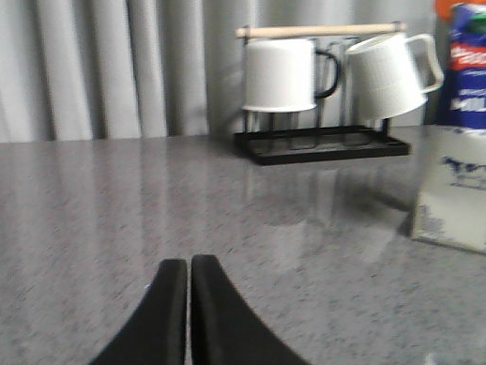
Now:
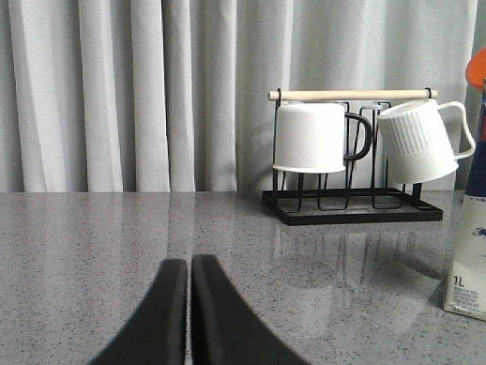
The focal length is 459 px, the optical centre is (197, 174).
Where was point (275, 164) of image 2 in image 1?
[245, 105]
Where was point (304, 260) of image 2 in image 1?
[276, 198]
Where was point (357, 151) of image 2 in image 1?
[327, 88]
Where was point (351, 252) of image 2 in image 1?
[322, 188]
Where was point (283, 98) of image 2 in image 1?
[252, 36]
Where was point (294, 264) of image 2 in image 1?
[265, 202]
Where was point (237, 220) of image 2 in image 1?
[209, 163]
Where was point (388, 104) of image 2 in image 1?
[357, 39]
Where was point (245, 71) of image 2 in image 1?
[212, 9]
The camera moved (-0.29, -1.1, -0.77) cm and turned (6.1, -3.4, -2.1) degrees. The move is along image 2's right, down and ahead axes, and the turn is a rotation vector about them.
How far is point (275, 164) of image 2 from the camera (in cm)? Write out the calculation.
Same point in image 1: (245, 105)
Lens distortion: small
Without the rotation = (245, 105) rotated by (-6.1, 3.4, 2.1) degrees = (274, 156)
Parallax in y = 156 − 164 = -8 px, too small to triangulate
Depth ≈ 63.1 cm
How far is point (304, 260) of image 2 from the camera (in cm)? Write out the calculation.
Same point in image 1: (276, 198)
Lens distortion: small
Without the rotation = (276, 198) rotated by (-6.1, 3.4, 2.1) degrees = (304, 252)
Parallax in y = 252 − 260 = -8 px, too small to triangulate
Depth ≈ 51.6 cm
